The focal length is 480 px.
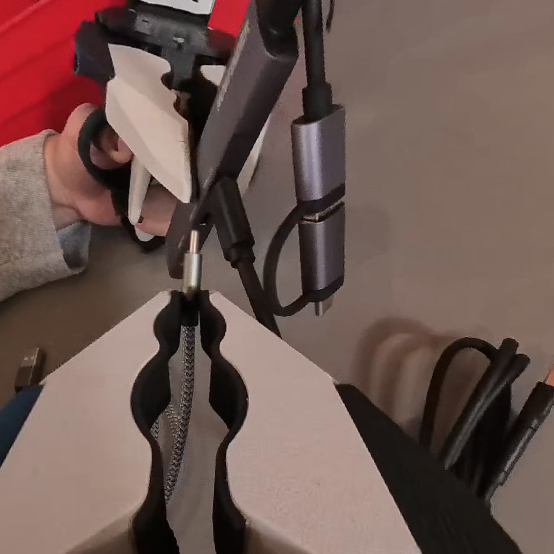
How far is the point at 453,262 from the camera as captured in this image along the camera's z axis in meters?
0.254

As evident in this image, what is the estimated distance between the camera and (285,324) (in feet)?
0.831

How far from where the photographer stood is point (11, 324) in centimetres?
29.2

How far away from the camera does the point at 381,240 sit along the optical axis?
0.882 ft

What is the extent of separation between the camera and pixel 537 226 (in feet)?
0.839

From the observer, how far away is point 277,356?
104mm

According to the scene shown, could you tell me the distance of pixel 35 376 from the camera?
0.871 ft

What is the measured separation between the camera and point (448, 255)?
257 mm
